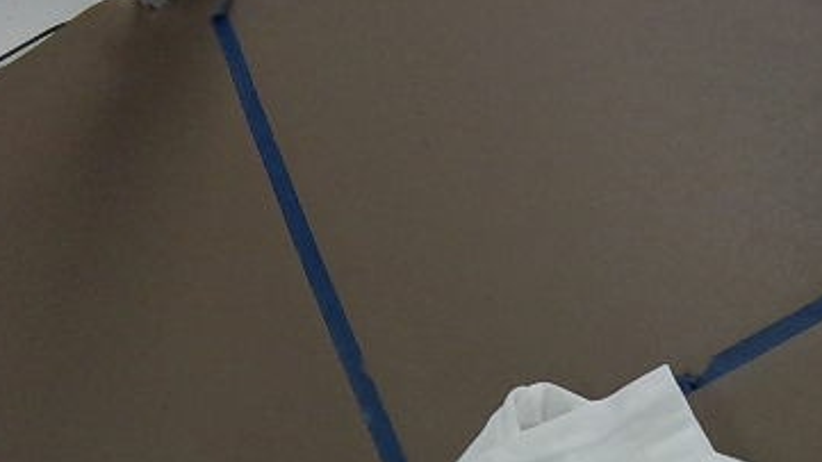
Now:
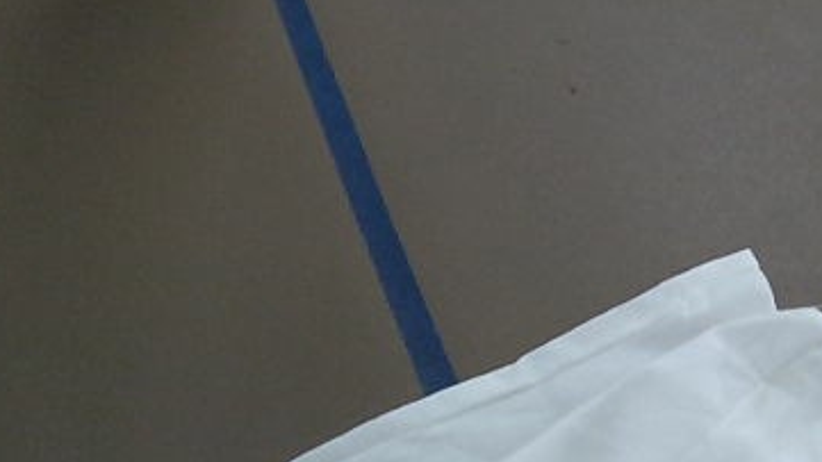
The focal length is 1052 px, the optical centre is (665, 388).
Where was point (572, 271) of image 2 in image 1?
[423, 260]
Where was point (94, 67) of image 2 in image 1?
[129, 161]
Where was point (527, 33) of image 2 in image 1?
[398, 108]
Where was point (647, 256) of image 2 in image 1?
[468, 245]
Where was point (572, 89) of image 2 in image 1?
[425, 143]
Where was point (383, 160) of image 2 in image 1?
[308, 202]
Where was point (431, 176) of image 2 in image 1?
[337, 209]
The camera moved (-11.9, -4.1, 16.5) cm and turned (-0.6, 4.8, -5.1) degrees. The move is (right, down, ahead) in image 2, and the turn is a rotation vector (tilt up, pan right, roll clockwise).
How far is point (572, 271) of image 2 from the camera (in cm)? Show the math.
Match in image 1: (423, 260)
Lens distortion: small
Corrected for the turn = (423, 260) rotated by (0.6, -4.8, 5.1) degrees = (341, 220)
Parallax in x = 341 - 572 = -231 px
Pixels from centre = 341 - 665 = -324 px
Depth = (focal length * move right - pixels from centre * move ahead) / parallax = (1052 * (-11.9) - (-324) * 16.5) / (-231) = (-12518.8 - (-5346)) / (-231) = -7172.8 / (-231) = 31.1 cm
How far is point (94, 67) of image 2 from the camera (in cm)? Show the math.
Match in image 1: (129, 161)
Lens distortion: small
Corrected for the turn = (129, 161) rotated by (0.6, -4.8, 5.1) degrees = (36, 85)
Parallax in x = 36 - 94 = -58 px
Pixels from centre = 36 - 665 = -629 px
Depth = (focal length * move right - pixels from centre * move ahead) / parallax = (1052 * (-11.9) - (-629) * 16.5) / (-58) = (-12518.8 - (-10378.5)) / (-58) = -2140.3 / (-58) = 36.9 cm
